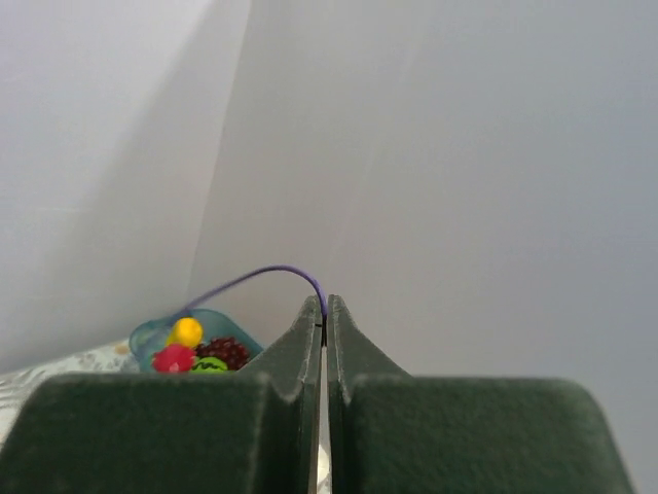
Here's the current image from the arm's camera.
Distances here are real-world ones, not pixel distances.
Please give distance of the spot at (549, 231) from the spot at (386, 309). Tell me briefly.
About 30.5 centimeters, straight-line.
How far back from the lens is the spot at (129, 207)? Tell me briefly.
Depth: 84.1 centimeters.
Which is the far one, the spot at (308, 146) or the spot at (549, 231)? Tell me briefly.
Probably the spot at (308, 146).
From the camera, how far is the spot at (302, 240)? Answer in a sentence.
It's 84.1 centimeters away.
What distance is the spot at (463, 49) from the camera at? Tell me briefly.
About 60.1 centimeters.
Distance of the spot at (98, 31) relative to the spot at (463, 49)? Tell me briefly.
Roughly 57.8 centimeters.
